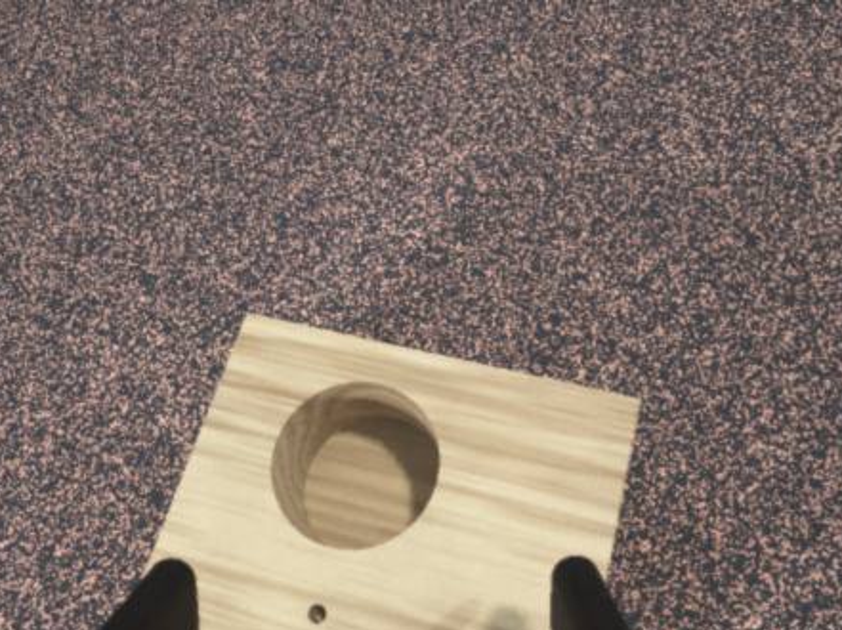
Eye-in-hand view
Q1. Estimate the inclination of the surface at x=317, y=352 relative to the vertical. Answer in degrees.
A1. 90

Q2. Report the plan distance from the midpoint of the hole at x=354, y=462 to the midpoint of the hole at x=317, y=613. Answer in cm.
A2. 3.6

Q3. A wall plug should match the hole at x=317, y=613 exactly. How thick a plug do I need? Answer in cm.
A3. 0.4

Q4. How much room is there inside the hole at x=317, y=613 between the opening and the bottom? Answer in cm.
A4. 0.8

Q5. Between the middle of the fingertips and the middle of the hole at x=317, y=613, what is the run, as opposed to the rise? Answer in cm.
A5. 2.0

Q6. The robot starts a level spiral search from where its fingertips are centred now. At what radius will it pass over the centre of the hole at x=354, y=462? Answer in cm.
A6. 3.7

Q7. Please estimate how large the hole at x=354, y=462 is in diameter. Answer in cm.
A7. 4.2

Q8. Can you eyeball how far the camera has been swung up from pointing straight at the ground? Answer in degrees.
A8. 26

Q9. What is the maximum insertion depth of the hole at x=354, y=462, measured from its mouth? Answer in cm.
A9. 3.1

